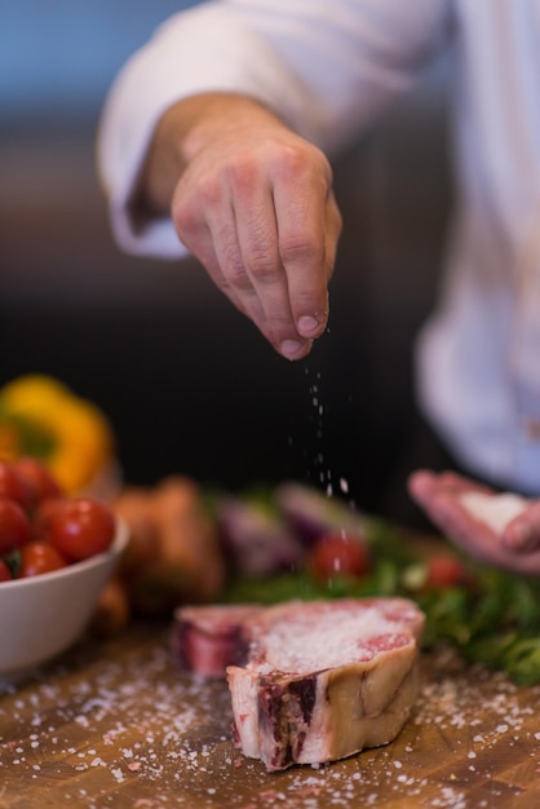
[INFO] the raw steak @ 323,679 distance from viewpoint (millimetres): 988
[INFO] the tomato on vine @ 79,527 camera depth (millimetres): 1115
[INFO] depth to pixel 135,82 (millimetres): 1246
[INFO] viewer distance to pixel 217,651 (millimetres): 1130
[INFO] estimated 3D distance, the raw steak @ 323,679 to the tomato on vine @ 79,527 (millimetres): 209
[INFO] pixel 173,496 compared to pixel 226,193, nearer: pixel 226,193
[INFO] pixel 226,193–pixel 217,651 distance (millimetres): 302
